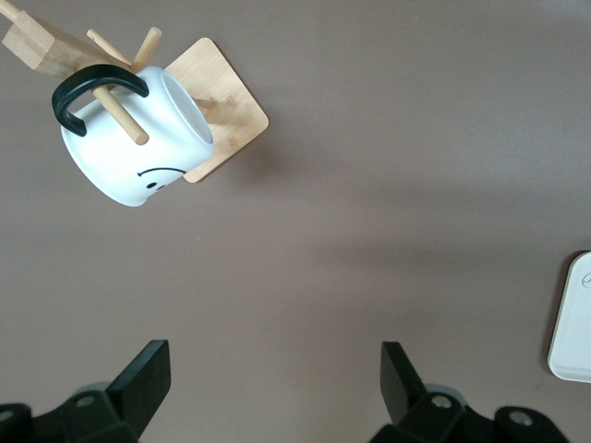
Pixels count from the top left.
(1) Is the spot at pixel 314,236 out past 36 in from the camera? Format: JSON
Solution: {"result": false}
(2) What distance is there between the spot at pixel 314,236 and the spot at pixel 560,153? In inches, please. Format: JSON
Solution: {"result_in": 15.6}
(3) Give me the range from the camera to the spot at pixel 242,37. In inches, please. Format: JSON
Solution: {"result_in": 20.8}
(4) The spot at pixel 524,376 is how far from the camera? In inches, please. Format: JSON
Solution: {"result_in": 23.7}
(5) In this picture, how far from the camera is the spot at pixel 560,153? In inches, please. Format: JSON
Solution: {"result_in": 21.1}
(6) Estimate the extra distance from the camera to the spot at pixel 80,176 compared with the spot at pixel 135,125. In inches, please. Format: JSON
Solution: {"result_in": 13.5}
